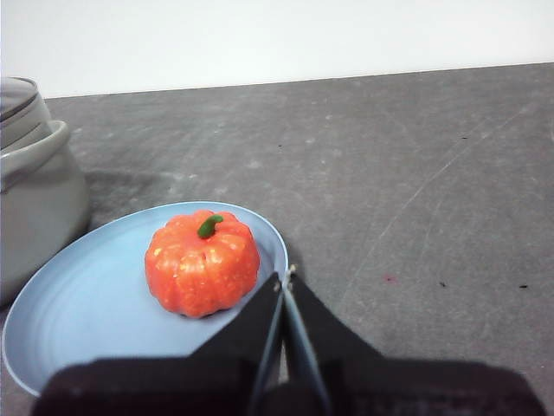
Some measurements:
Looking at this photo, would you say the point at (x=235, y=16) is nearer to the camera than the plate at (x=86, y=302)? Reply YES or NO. NO.
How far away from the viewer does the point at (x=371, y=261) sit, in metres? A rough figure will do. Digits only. 0.32
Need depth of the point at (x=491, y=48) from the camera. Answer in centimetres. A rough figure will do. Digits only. 68
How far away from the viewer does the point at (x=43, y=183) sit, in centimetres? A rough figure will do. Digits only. 30
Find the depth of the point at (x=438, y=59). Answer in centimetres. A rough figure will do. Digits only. 70
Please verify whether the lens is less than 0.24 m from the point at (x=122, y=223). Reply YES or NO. NO.
